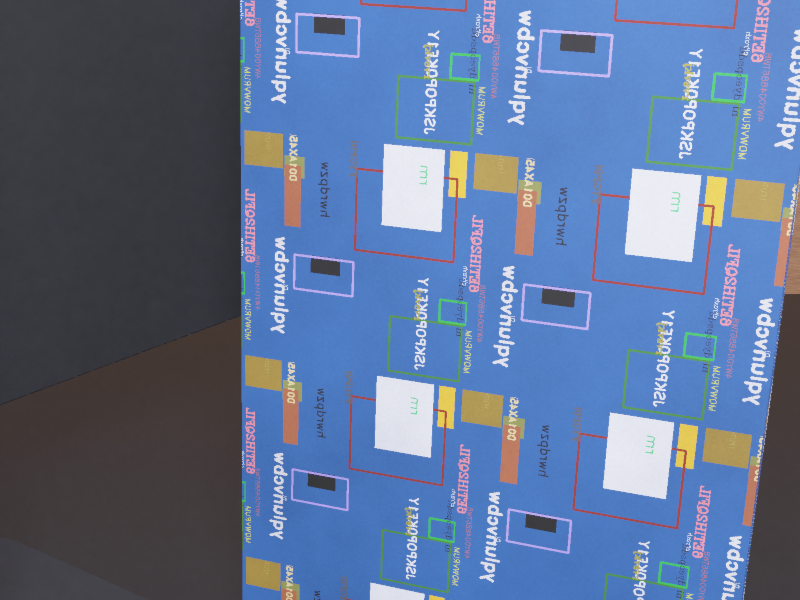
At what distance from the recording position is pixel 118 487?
2.166ft

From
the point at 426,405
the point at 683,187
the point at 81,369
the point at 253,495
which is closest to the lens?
the point at 683,187

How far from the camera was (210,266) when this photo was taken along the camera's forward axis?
560 mm

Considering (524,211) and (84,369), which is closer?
(524,211)

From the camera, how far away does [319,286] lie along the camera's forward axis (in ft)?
1.441

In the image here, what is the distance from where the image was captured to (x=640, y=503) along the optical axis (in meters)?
0.423

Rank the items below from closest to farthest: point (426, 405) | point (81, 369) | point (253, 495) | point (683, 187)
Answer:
point (683, 187) → point (426, 405) → point (253, 495) → point (81, 369)

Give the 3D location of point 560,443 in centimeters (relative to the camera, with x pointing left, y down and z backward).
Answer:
(-5.4, 4.9, -42.6)

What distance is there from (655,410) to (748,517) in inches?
1.82

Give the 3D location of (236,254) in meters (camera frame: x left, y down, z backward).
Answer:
(0.074, -0.021, -0.574)

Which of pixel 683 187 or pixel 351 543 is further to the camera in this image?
pixel 351 543

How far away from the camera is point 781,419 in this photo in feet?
2.558

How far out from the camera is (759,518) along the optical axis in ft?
2.139

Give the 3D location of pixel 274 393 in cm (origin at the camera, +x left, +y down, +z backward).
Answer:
(4.6, 3.4, -45.8)

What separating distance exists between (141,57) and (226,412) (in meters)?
0.307

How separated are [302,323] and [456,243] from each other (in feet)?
0.216

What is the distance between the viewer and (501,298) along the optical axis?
0.418 metres

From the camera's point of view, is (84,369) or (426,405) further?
(84,369)

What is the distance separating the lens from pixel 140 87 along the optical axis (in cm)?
50.3

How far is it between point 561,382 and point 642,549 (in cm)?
6.4

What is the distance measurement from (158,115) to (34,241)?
0.078m

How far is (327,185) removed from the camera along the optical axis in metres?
0.428

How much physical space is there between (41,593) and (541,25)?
32.6 centimetres
